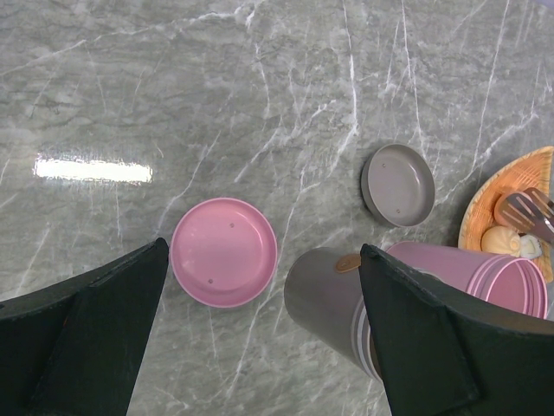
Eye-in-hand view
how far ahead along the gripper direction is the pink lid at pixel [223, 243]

approx. 0.124m

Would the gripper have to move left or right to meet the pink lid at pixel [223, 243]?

left

